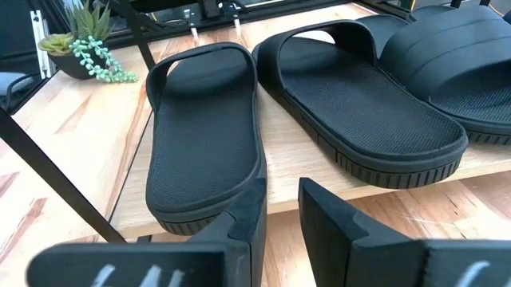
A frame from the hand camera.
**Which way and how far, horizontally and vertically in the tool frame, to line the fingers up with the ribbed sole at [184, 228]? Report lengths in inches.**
Go 2.1 in to the left and 1.6 in down.

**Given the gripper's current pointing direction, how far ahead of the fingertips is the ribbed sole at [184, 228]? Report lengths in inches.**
I'd say 1.0 in.

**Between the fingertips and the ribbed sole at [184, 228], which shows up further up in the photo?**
In the photo, the fingertips appear further up.

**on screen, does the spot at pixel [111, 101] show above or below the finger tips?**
The spot at pixel [111, 101] appears above the finger tips in the picture.

